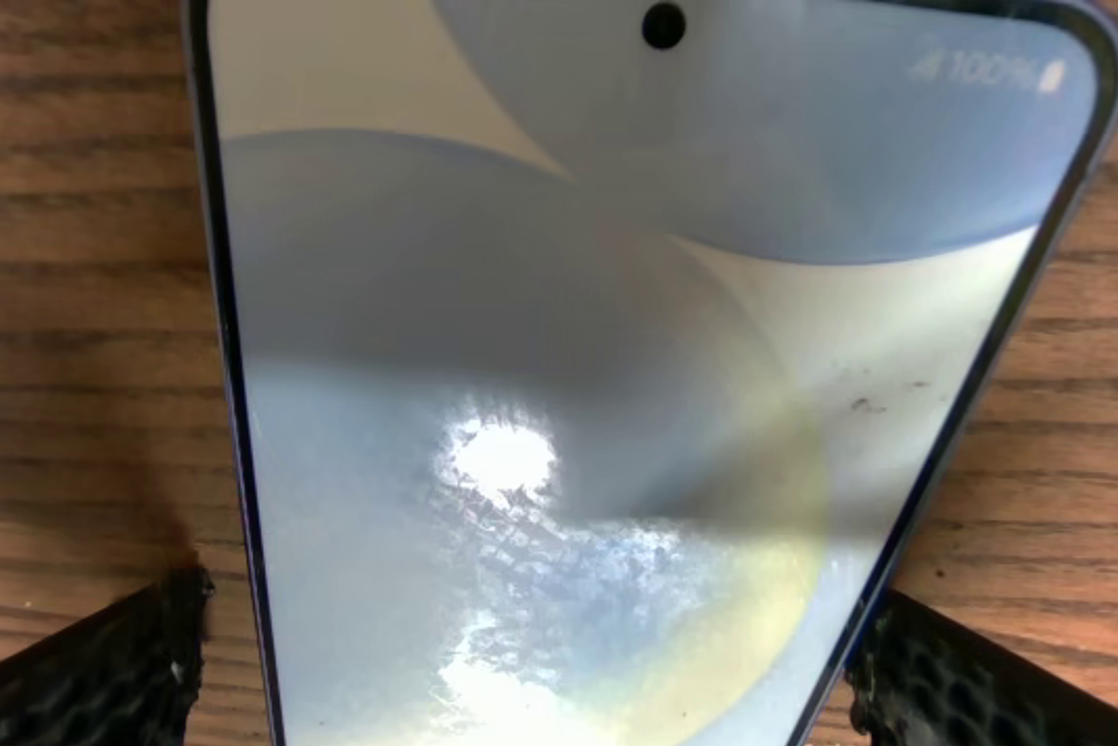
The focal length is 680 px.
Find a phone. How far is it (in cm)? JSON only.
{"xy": [634, 237], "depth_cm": 6.1}
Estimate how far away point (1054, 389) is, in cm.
7.6
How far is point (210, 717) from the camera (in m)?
0.11
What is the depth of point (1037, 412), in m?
0.08
